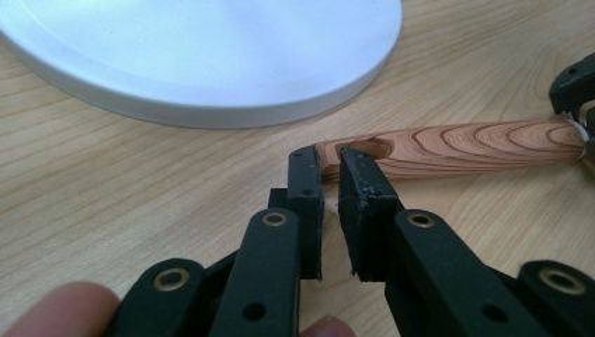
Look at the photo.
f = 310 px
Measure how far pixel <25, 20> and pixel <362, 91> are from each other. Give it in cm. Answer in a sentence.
The Euclidean distance from pixel <25, 20> to pixel <362, 91> measures 13.9 cm.

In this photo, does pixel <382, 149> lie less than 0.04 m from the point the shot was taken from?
No.

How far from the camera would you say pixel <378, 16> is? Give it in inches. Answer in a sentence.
Pixel <378, 16> appears at a camera distance of 6.5 in.

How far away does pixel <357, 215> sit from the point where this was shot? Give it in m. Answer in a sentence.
In camera coordinates, pixel <357, 215> has a depth of 0.076 m.

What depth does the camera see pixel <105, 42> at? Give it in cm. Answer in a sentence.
The distance between the lens and pixel <105, 42> is 11.8 cm.

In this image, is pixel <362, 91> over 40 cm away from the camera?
No.

